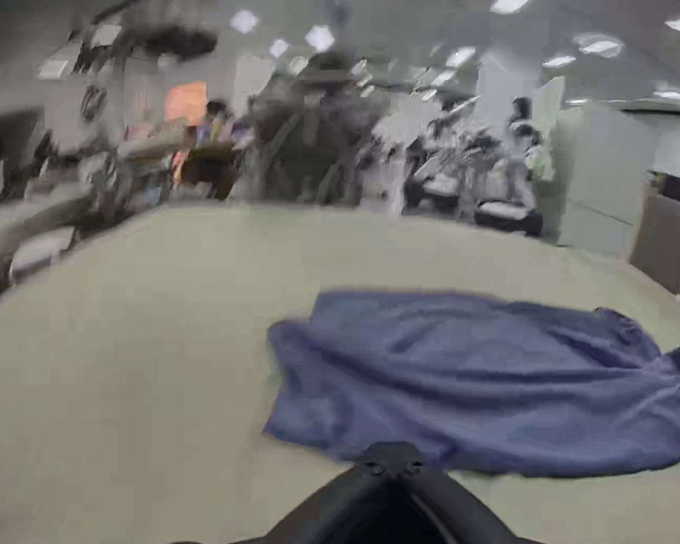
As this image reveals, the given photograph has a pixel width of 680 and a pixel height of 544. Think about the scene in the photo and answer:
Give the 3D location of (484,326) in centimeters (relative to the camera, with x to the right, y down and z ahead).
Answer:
(19.4, 7.1, 36.9)

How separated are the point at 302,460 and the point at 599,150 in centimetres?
358.9

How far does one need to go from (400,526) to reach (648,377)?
41.4 cm

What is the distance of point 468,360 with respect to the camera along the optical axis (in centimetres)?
30.0

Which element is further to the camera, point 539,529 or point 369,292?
point 369,292

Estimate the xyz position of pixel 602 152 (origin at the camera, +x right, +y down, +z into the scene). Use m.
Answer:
(2.580, -1.380, 2.156)

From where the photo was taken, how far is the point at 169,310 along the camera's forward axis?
15.38 inches

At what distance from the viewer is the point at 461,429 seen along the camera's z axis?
0.662ft

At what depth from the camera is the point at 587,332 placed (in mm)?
342

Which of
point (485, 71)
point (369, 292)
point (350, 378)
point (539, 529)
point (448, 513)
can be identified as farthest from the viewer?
point (485, 71)

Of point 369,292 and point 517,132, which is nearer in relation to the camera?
point 369,292

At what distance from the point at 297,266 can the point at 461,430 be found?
0.407 meters

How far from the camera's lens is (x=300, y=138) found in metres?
1.074

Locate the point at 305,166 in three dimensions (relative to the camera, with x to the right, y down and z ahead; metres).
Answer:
(-0.150, -0.438, 1.222)

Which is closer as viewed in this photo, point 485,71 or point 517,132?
point 517,132

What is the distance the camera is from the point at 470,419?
0.717 feet

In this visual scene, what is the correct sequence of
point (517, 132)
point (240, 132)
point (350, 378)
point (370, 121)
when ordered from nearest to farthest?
point (350, 378)
point (370, 121)
point (240, 132)
point (517, 132)

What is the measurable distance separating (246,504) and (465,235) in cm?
86.6

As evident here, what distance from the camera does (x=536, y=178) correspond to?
2772mm

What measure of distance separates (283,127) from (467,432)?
45.12 inches

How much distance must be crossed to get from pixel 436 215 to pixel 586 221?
1.741 meters

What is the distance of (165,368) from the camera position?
0.280m

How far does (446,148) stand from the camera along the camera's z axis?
332.4 cm
